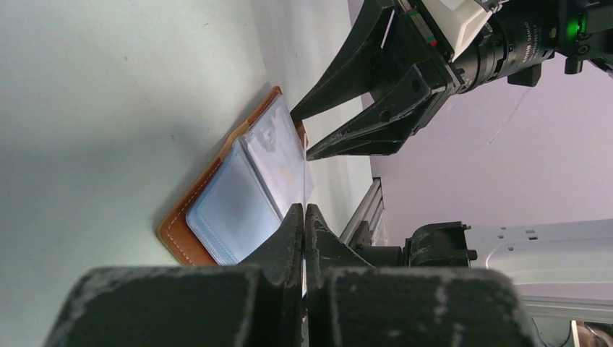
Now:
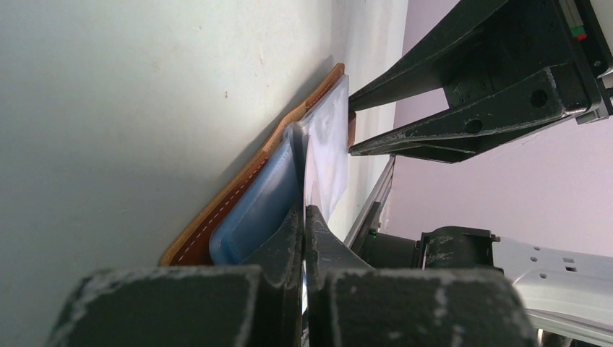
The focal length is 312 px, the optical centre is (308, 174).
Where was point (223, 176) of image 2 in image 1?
[183, 177]
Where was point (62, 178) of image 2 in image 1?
[72, 174]
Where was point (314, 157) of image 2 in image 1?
[264, 161]
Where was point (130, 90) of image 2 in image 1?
[105, 123]
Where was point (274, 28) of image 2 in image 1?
[206, 74]
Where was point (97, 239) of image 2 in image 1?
[97, 212]
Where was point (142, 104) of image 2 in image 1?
[114, 131]
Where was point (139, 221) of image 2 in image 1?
[123, 204]
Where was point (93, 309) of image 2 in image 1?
on the gripper
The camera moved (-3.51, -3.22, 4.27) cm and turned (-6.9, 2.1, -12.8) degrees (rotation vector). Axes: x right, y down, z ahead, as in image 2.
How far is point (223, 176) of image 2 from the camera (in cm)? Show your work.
Match in image 1: (183, 177)
Lens distortion: small
Without the rotation = (183, 177) rotated by (6.9, -2.1, 12.8) degrees = (175, 109)
Parallax in y = 109 - 176 = -67 px
Pixels from centre = 109 - 174 = -65 px
Depth = (focal length × move down - pixels from centre × move ahead) / parallax = (312 × (-3.22) - (-65) × 4.27) / (-67) = (-1004.64 - (-277.55)) / (-67) = -727.09 / (-67) = 10.9 cm
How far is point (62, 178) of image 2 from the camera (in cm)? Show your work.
Match in image 1: (72, 174)
Lens distortion: small
Without the rotation = (72, 174) rotated by (6.9, -2.1, 12.8) degrees = (60, 80)
Parallax in y = 80 - 178 = -98 px
Pixels from centre = 80 - 174 = -94 px
Depth = (focal length × move down - pixels from centre × move ahead) / parallax = (312 × (-3.22) - (-94) × 4.27) / (-98) = (-1004.64 - (-401.38)) / (-98) = -603.26 / (-98) = 6.2 cm
